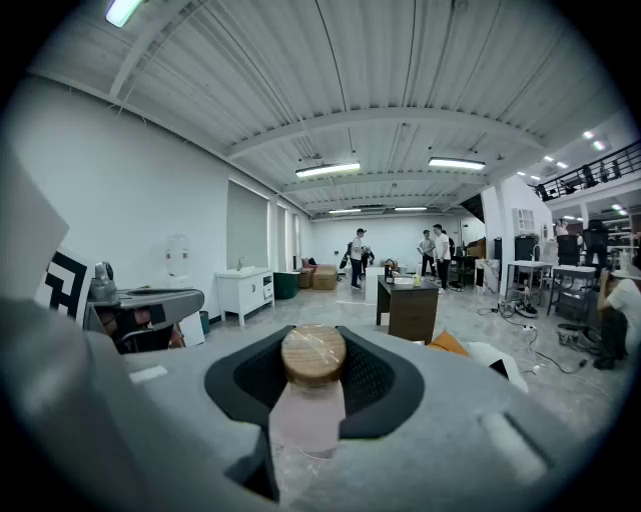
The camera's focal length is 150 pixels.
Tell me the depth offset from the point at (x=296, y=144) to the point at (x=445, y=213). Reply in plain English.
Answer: The point at (x=445, y=213) is more remote from the camera than the point at (x=296, y=144) by 229 cm.
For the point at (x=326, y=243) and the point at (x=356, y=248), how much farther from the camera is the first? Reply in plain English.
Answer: The additional distance from the camera to the point at (x=326, y=243), beyond the point at (x=356, y=248), is 186 cm.
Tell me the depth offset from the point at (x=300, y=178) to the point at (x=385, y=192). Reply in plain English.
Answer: The range offset of the point at (x=385, y=192) beyond the point at (x=300, y=178) is 83 cm.
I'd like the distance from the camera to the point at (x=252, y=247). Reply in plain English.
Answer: The point at (x=252, y=247) lies at roughly 325 cm from the camera.
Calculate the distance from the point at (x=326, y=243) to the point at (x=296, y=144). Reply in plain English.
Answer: In the real scene, the point at (x=326, y=243) and the point at (x=296, y=144) are separated by 389 cm, point to point.
